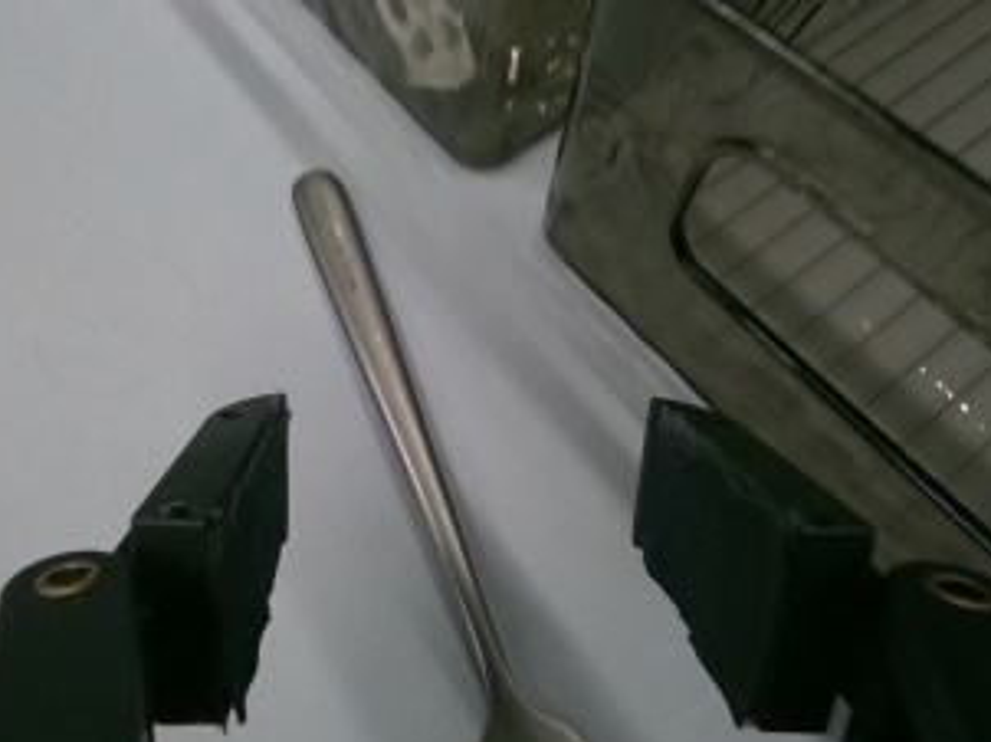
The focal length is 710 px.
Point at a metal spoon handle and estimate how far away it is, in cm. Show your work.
Position in the image: (319, 192)
Opposite edges: (310, 172), (501, 682)
Apparent size = sqrt((501 - 310)**2 + (682 - 172)**2) = 545 px
Actual size ~ 12.5 cm
Distance = focal length * actual size / apparent size = 710 * 12.5 / 545 = 16.3 cm
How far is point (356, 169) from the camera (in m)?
0.182
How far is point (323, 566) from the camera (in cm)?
14.3
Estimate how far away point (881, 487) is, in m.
0.121
